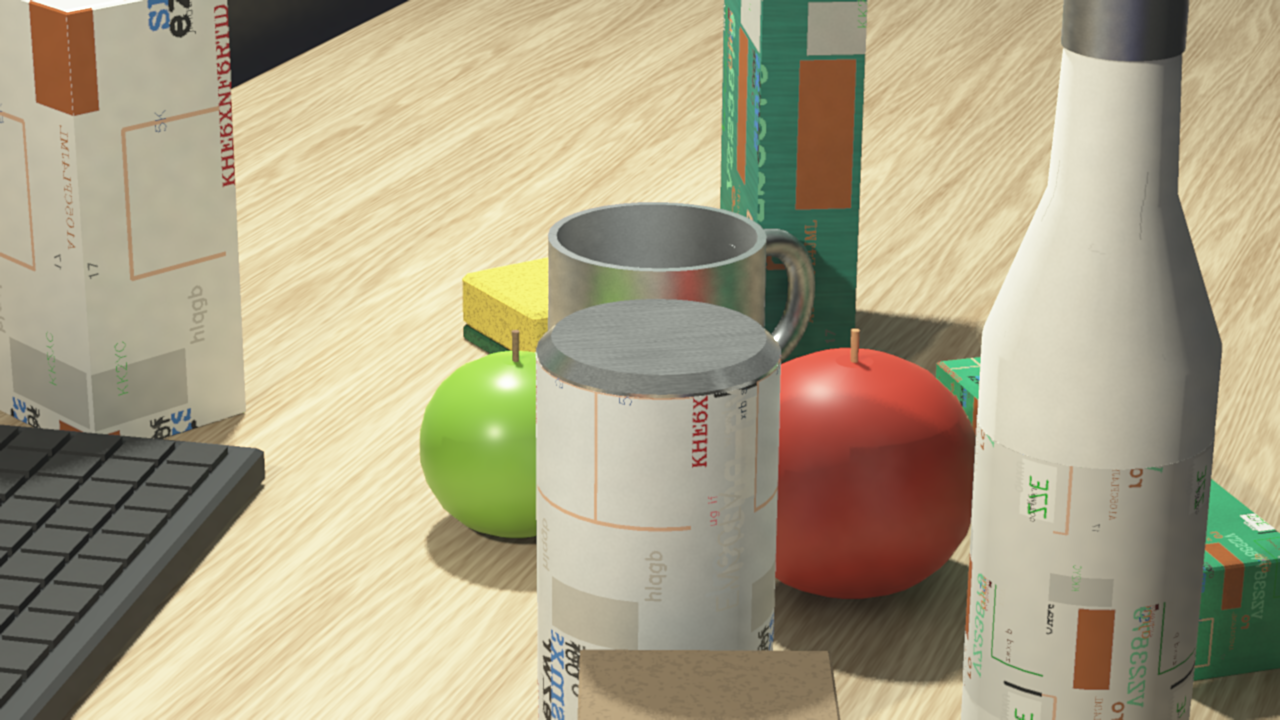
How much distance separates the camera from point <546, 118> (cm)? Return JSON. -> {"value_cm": 137.8}
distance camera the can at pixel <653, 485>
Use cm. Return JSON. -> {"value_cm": 72.5}
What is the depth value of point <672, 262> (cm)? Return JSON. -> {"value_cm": 100.2}
